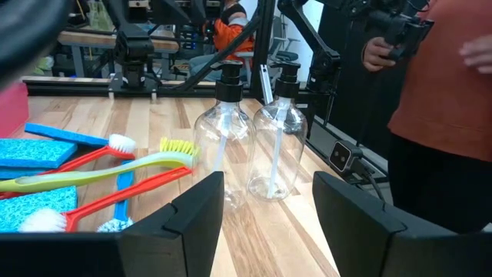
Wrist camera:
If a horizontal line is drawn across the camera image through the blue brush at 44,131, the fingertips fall below it.
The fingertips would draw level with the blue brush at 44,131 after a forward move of 28.3cm.
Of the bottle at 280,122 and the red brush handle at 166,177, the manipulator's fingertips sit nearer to the bottle.
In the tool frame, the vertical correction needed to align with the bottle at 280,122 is 2.8cm down.
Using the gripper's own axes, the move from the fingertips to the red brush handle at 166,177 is 12.4cm to the left, 11.0cm down and 21.2cm forward.
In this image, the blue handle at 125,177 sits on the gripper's left.
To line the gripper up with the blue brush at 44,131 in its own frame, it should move 34.0cm to the left and 6.6cm down.
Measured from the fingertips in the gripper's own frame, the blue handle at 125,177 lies 18.3cm to the left, 11.2cm down and 21.5cm forward.
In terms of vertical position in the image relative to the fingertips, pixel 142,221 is further down.
